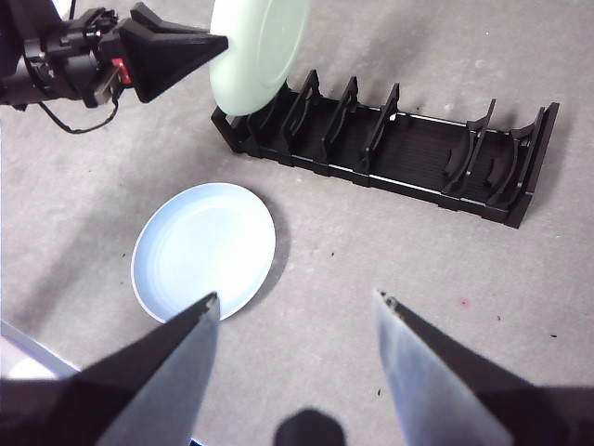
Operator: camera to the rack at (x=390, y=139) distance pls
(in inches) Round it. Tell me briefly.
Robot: The rack at (x=390, y=139) sits 22in from the camera.
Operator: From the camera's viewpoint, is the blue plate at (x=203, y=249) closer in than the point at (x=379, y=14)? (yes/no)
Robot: yes
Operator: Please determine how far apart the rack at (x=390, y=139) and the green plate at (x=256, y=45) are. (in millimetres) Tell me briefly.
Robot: The distance from the rack at (x=390, y=139) to the green plate at (x=256, y=45) is 244mm.
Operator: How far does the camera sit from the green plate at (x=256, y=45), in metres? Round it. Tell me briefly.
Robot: The distance from the camera to the green plate at (x=256, y=45) is 0.38m.
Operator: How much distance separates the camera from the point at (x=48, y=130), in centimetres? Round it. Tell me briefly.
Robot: The point at (x=48, y=130) sits 74cm from the camera.
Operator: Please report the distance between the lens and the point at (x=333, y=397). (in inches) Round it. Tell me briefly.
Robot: The depth of the point at (x=333, y=397) is 18in.
